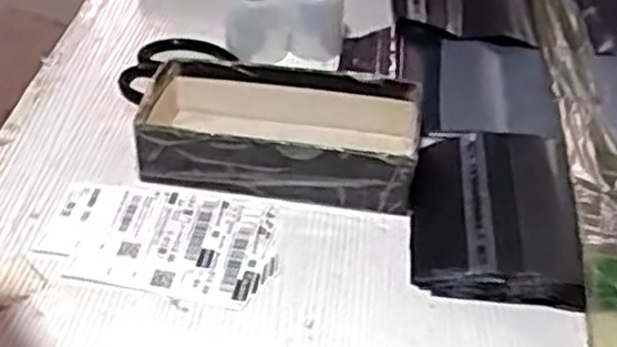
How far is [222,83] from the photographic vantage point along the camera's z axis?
2.192 ft

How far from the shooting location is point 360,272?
22.08 inches

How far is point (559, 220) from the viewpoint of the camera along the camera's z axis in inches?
23.02

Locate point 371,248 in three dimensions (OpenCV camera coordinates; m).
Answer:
(0.045, 0.054, 0.580)

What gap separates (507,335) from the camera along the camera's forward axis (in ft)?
1.705

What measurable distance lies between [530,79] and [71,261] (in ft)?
1.497

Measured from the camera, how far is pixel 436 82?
79.8cm

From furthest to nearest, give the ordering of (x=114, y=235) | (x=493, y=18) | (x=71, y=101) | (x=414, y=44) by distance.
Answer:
(x=493, y=18) > (x=414, y=44) > (x=71, y=101) > (x=114, y=235)

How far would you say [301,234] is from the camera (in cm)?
58.8

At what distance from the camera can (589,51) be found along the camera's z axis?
0.798 m

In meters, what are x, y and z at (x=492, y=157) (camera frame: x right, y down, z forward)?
(0.143, -0.012, 0.624)

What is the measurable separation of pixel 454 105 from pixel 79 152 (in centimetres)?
36.4

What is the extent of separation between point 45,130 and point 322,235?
0.862 ft

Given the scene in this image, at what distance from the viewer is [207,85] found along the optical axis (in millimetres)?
671

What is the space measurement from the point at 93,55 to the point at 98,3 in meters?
0.115

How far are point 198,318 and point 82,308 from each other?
7.7cm

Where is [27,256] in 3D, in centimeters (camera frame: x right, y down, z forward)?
(-19.8, 5.8, 55.5)

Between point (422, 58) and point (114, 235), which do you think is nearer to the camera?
point (114, 235)

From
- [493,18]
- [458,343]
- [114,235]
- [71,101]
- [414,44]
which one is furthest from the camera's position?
[493,18]

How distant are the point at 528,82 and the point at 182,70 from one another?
33.0 cm

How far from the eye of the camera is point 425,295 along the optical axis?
1.791ft

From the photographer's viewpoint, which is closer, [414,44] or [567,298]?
[567,298]
